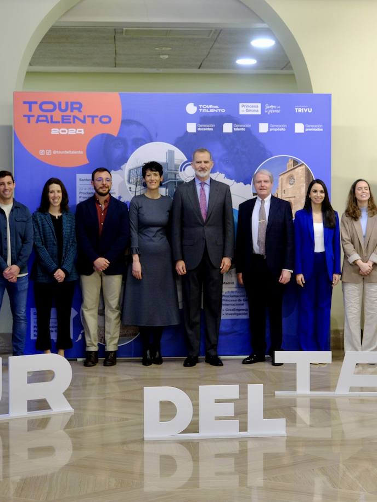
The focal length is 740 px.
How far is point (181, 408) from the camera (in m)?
3.885
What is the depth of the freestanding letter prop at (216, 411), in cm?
389.6
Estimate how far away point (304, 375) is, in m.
4.871
